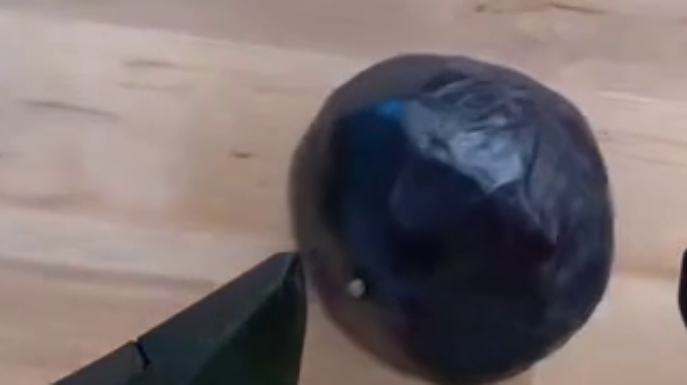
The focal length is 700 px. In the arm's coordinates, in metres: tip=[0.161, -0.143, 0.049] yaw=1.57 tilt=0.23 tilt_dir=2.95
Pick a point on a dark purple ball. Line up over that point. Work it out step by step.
Dark purple ball: pixel (452, 221)
Spot straight below the gripper: (490, 263)
Error right in the picture ≈ -0.006 m
Error up in the picture ≈ 0.007 m
Picture right, in the arm's axes = (cos(yaw), sin(yaw)) = (cos(1.57), sin(1.57)) = (0.001, 1.000)
Picture up, in the arm's axes = (-sin(yaw), cos(yaw)) = (-1.000, 0.001)
Move = error right × picture right + error up × picture up = -0.006 × (0.001, 1.000) + 0.007 × (-1.000, 0.001) = (-0.007, -0.006) m
New position = tip + move = (0.161, -0.143) + (-0.007, -0.006) = (0.154, -0.149) m
Distance to move = √((-0.007)² + (-0.006)²) = 0.009 m
Lined up before moving (within 0.02 m)? 0.009 < 0.02, so yes
